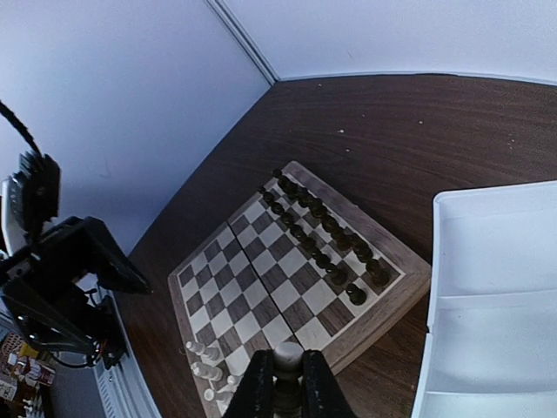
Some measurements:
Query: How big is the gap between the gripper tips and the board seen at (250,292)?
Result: approx 26.3 cm
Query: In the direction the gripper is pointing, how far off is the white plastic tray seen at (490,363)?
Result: Still 5.1 cm.
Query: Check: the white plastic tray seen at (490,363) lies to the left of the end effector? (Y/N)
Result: N
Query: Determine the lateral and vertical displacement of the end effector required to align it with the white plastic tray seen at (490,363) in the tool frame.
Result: Go 17.2 cm right and 10.6 cm down.
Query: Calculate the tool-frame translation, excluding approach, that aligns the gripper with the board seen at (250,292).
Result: Go 4.2 cm left and 14.7 cm down.
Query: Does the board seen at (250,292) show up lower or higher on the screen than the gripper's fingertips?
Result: In the frame, the board seen at (250,292) appears higher than the gripper's fingertips.
